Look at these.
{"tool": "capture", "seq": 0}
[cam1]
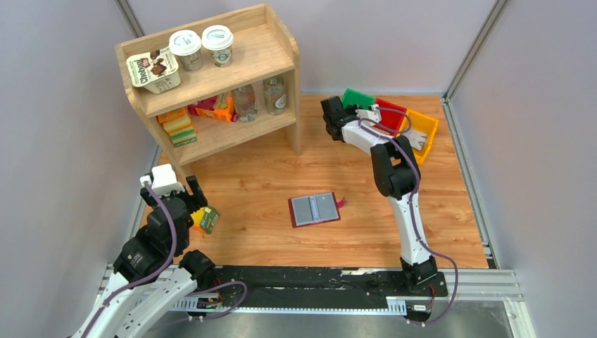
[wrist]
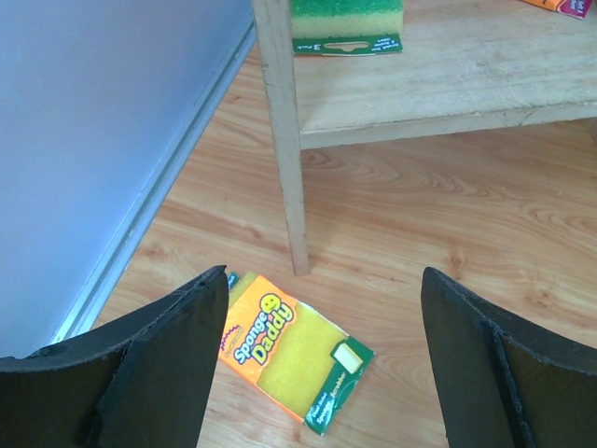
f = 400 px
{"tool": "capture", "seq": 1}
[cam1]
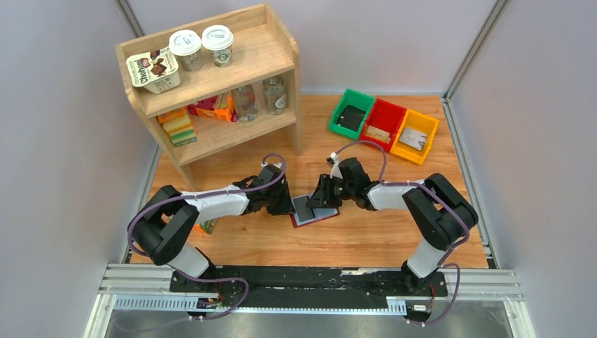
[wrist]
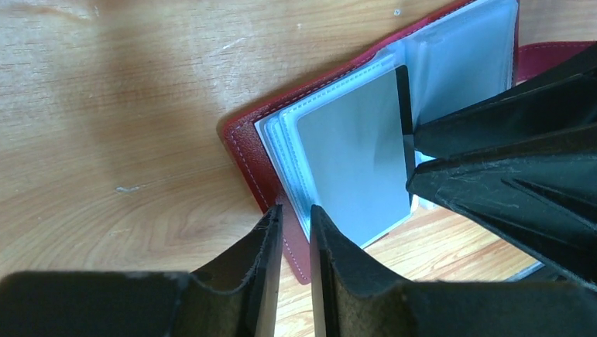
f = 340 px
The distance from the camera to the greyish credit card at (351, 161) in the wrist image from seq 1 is 5.9 inches.
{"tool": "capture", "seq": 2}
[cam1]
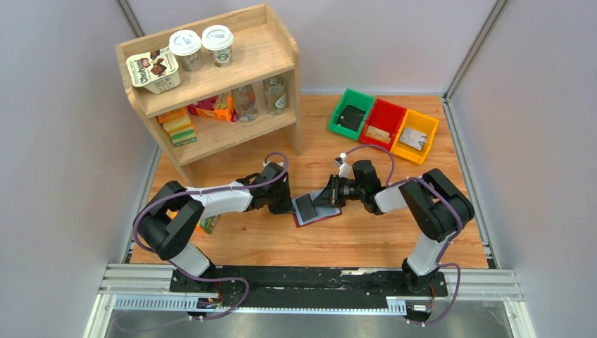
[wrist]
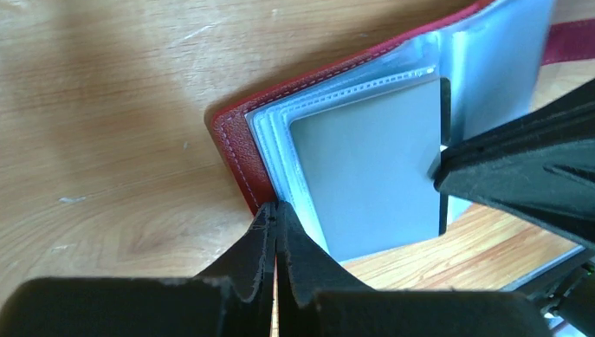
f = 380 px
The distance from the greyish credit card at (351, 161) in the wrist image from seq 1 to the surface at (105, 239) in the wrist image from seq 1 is 4.0 inches.
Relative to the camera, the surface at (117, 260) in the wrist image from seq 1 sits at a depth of 5.0 inches.
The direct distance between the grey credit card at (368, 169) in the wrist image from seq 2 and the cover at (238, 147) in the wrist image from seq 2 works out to 1.9 inches.
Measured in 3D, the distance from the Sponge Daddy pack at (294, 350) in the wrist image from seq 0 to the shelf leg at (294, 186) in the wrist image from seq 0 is 5.1 inches.
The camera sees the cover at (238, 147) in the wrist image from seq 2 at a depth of 5.0 inches.
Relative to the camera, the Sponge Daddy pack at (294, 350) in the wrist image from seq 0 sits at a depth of 12.1 inches.
